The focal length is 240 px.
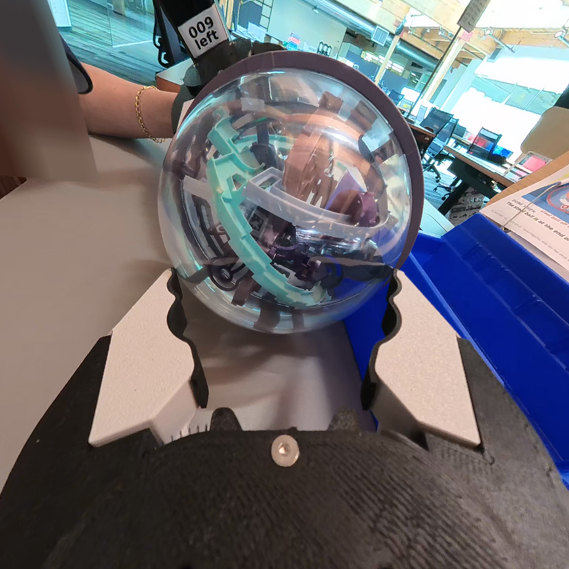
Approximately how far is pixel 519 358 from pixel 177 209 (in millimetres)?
348

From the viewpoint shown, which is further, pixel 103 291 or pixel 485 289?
pixel 485 289

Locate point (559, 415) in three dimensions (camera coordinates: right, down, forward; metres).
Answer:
(0.249, 0.119, 0.217)

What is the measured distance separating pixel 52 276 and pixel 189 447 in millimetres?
202

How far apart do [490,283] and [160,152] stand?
0.49 metres

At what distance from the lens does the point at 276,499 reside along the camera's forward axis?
0.141ft

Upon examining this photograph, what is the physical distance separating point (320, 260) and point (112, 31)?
20.636 feet

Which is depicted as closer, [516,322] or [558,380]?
[558,380]

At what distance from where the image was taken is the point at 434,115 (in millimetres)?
3377

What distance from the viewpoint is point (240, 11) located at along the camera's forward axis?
4637 mm

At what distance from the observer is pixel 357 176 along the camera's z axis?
0.363 feet

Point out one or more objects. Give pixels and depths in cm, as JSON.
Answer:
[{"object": "maze ball", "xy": [286, 197], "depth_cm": 10.1}]

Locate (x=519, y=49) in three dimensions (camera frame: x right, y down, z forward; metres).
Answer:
(4.544, -4.538, 4.613)

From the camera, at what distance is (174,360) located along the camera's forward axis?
0.07 meters

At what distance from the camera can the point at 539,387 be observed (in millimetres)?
233

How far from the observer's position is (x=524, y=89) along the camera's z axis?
14.741 feet

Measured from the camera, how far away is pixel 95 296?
0.18 m

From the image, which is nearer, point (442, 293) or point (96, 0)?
point (442, 293)
